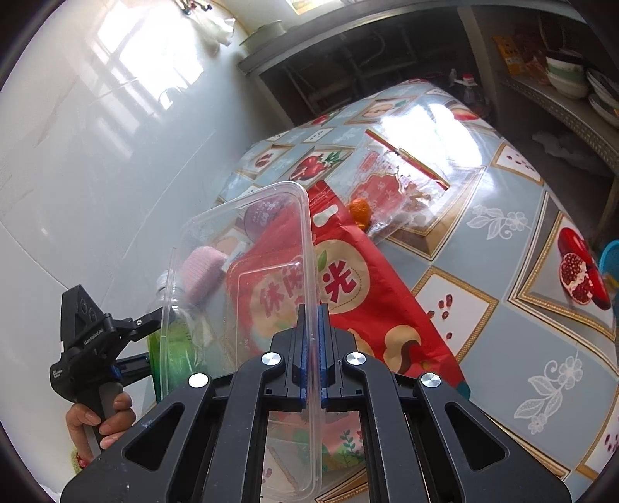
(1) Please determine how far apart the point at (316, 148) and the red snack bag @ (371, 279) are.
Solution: 36.2 cm
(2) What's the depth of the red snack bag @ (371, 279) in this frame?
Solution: 14.6 cm
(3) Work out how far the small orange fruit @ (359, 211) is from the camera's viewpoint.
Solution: 22.4 cm
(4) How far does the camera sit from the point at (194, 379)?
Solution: 6.3 cm
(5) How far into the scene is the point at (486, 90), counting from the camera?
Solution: 61.0 cm
